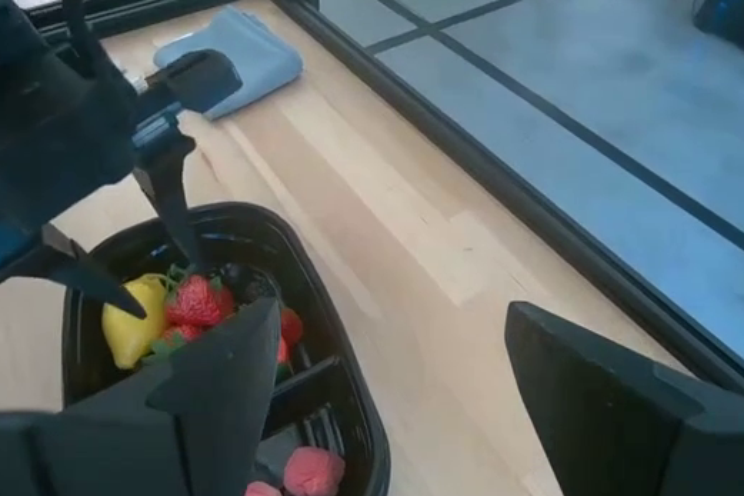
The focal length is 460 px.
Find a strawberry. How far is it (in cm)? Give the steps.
Position in the image: (199, 302)
Edge pixels: (168, 297), (233, 305)
Size in the image = √((233 - 168)² + (305 - 297)²) = 65 px
Physical size ≈ 4.4 cm
Distance from the camera = focal length × physical size / size in the image = 460 × 4.4 / 65 = 31.1 cm
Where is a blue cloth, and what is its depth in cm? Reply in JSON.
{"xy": [266, 59], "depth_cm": 49.6}
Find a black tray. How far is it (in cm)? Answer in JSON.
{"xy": [323, 415], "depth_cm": 28.7}
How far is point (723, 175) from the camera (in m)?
1.620
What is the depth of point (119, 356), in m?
0.290
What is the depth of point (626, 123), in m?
1.824
